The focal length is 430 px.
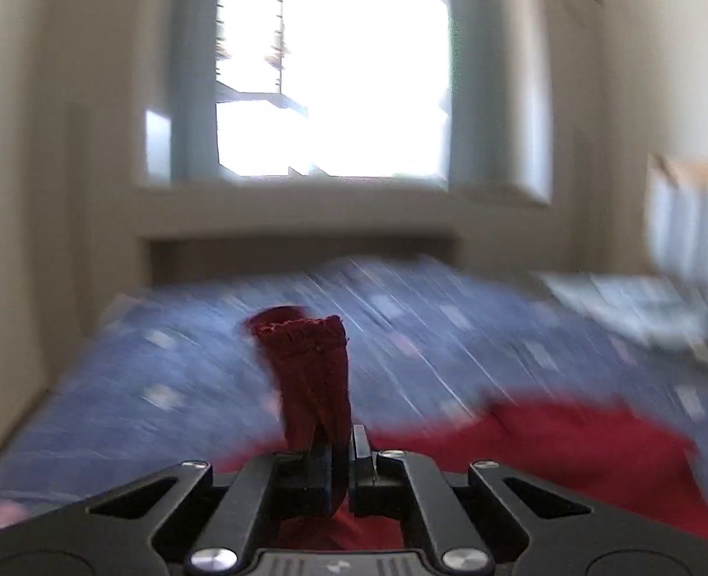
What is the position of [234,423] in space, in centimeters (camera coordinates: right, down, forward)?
(-12.0, 13.5, 40.3)

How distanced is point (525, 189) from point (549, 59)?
0.742 metres

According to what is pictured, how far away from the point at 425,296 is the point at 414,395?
1.513 ft

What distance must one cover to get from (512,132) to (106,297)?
223.7cm

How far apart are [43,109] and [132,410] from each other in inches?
64.75

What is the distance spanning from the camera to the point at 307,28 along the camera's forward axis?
2.054 meters

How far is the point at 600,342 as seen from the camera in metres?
0.616

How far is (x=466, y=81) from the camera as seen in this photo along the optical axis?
7.170 feet

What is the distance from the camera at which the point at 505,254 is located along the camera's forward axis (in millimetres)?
1954

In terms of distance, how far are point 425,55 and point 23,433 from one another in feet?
8.262

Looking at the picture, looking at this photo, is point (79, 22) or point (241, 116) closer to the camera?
point (79, 22)

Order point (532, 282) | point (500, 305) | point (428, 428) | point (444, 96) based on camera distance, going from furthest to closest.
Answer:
point (444, 96) > point (532, 282) > point (500, 305) > point (428, 428)

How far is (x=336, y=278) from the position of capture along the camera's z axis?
110.8cm

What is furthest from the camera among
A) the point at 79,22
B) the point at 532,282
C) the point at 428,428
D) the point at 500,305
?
the point at 79,22

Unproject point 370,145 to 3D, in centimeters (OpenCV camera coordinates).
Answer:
(9.1, -76.0, 219.3)

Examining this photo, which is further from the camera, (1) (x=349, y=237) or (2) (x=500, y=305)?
(1) (x=349, y=237)

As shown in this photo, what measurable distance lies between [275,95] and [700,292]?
81.77 inches

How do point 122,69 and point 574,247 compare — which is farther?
point 574,247

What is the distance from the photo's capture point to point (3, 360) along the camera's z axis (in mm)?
1130

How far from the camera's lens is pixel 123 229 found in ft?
4.984

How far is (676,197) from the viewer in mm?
1458

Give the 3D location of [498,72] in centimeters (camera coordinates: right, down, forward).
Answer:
(85.4, -129.8, 221.3)

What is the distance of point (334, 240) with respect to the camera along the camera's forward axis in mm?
1897
